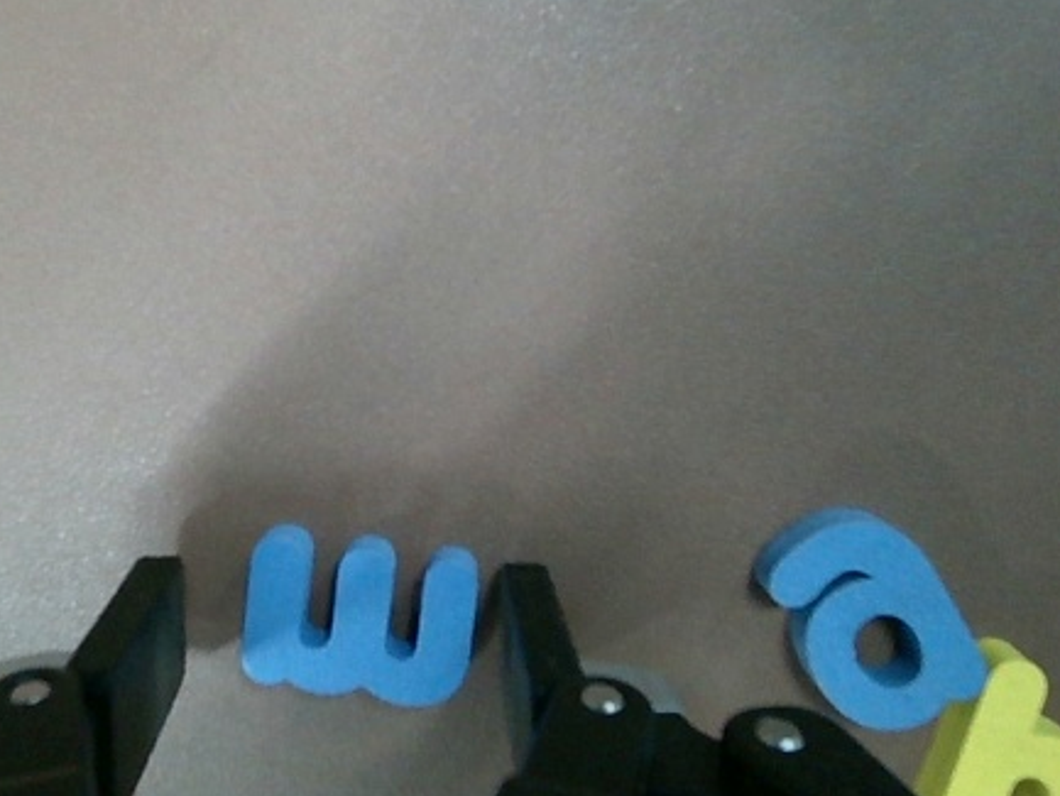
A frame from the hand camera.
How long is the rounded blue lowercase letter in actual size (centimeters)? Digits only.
3.4

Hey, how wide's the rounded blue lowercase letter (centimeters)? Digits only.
2.4

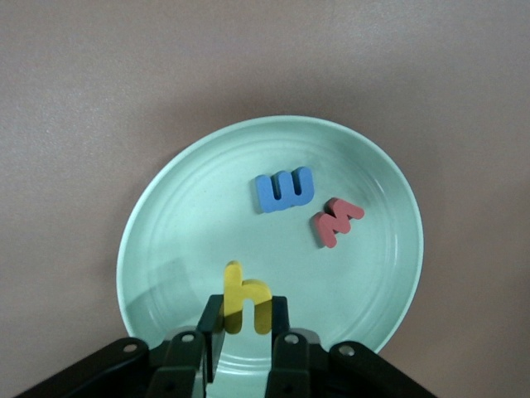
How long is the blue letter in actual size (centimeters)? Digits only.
3.9

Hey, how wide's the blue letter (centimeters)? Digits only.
2.4

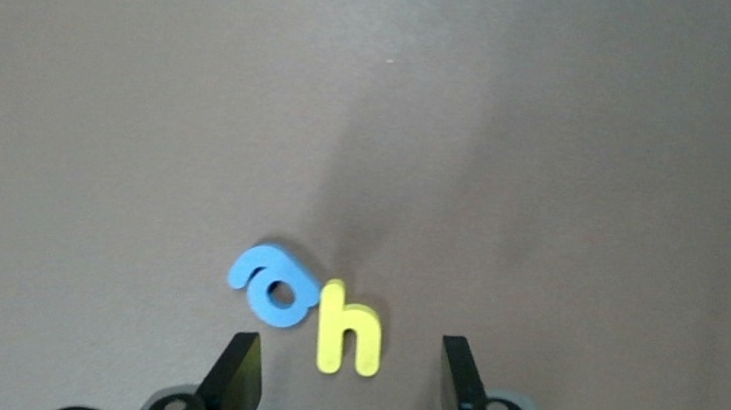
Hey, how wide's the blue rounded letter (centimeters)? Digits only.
3.3

